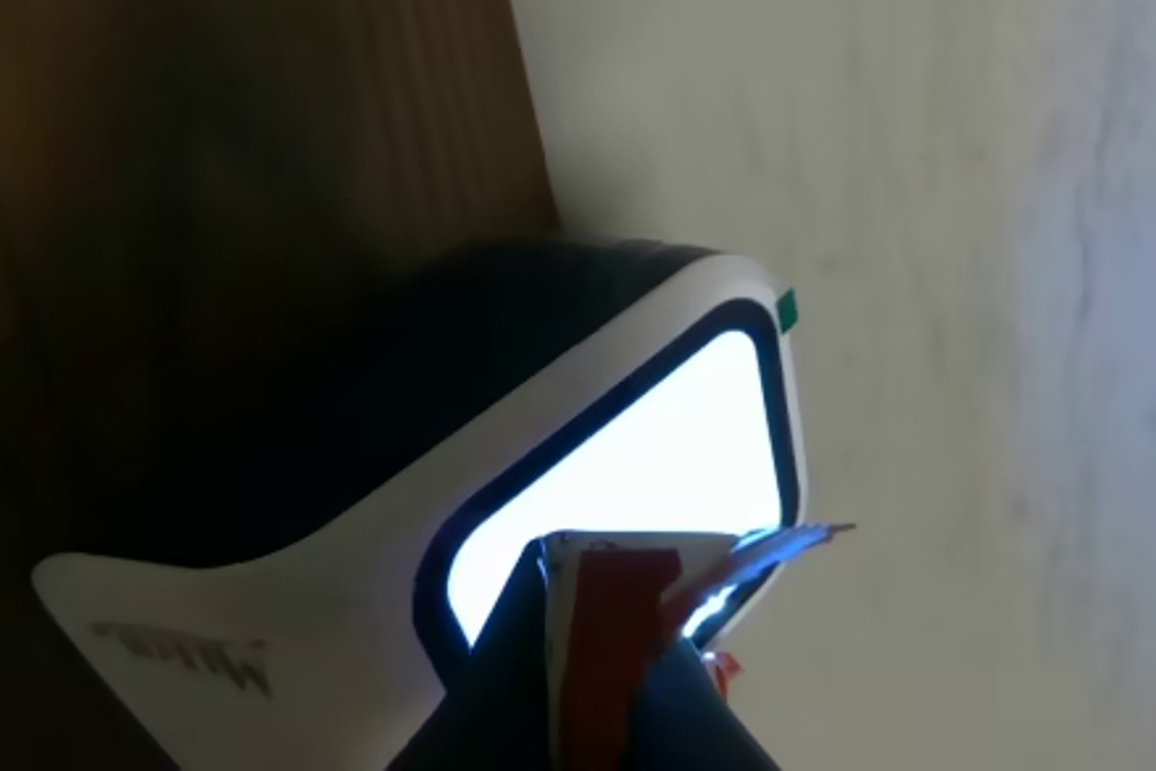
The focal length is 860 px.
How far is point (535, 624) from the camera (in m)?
0.071
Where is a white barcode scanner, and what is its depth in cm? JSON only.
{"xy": [556, 398], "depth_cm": 13.4}
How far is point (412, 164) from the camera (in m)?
0.203
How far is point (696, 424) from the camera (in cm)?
15.6
